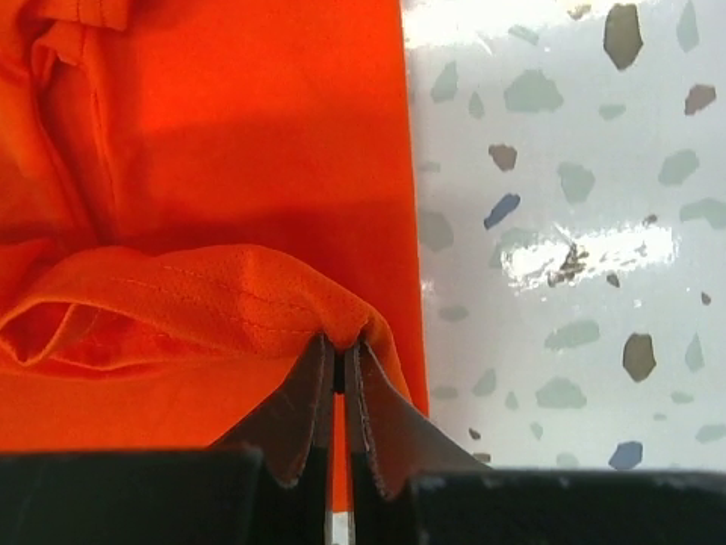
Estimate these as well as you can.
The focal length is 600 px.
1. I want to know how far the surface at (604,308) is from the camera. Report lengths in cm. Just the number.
23.0
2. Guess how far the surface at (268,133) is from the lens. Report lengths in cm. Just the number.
21.5
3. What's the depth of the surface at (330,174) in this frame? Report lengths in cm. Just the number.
21.7
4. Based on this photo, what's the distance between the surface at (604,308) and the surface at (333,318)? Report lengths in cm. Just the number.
13.4
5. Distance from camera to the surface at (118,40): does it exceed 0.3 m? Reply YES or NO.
NO
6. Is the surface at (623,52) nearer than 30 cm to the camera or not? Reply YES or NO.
YES
